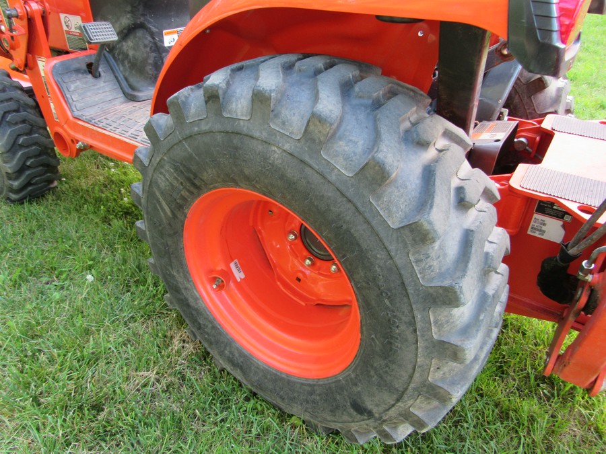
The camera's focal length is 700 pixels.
- depth at the white label on fender @ (547, 228): 1.13 metres
- farther from camera (the rear tractor tire @ (326, 240) vs the orange wheel rim): the orange wheel rim
- length of the orange wheel rim: 0.41 metres
- 3D distance between the white label on fender @ (547, 228) and the black rubber floor mat @ (101, 99): 1.08 metres
